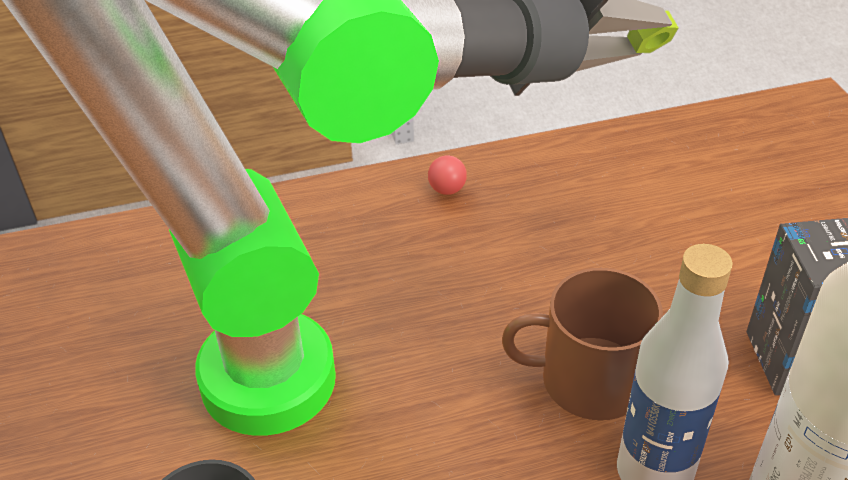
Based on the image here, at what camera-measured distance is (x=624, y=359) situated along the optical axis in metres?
0.761

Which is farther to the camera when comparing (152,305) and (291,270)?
(152,305)

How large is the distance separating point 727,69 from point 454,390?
203.9 centimetres

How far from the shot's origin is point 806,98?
112.7 centimetres

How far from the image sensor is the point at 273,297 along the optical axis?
2.351ft

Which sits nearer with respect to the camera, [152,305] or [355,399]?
[355,399]

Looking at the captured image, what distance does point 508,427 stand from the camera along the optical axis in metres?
0.811

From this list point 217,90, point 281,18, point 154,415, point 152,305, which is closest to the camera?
point 281,18

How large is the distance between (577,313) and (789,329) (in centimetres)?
17.0

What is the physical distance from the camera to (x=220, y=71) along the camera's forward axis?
2.116 m

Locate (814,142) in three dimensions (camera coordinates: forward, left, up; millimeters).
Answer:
(1070, -421, 105)

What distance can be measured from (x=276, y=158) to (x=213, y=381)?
1545 mm

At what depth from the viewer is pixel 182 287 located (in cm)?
93.2

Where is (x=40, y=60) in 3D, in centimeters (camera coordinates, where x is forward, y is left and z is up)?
(198.8, 76.9, 36.0)

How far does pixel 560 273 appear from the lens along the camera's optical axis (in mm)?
936

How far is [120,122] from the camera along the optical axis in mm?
593

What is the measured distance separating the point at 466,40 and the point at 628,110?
1.955 meters
